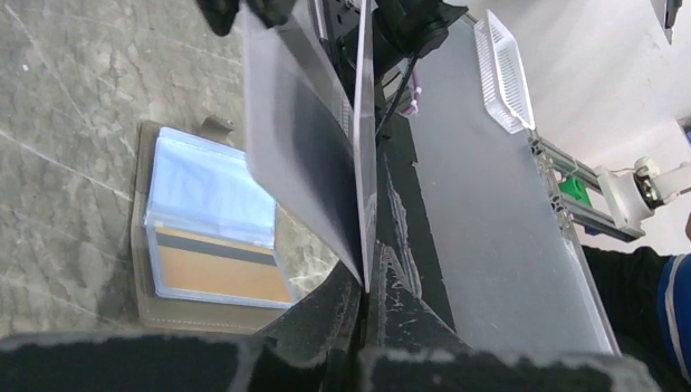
1. Distance of the surface at 552,51 from the lens?
Its depth is about 55.0 in.
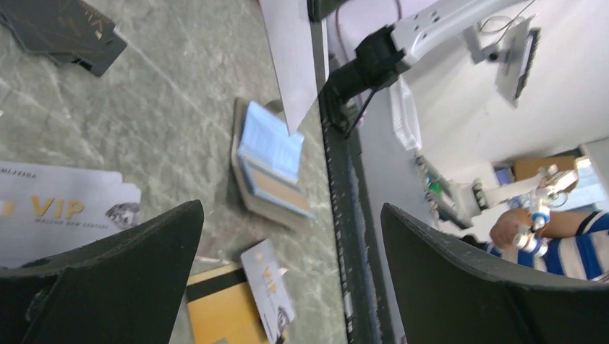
2. Distance of the surface at 537,39 from the lens?
Its depth is about 25.8 in.
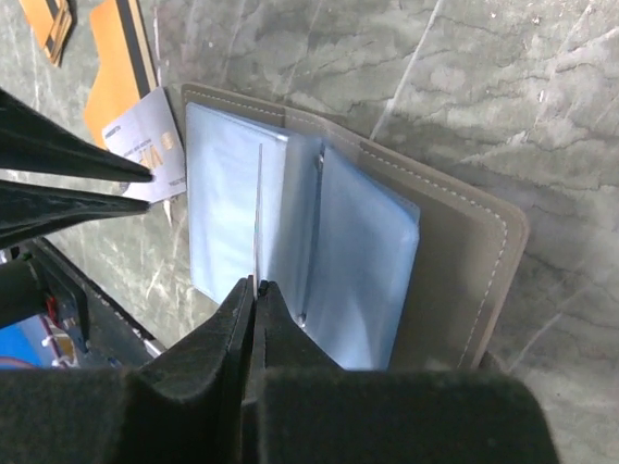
3. Distance of the surface at 1,139 from the lens?
Its depth is about 6.4 in.
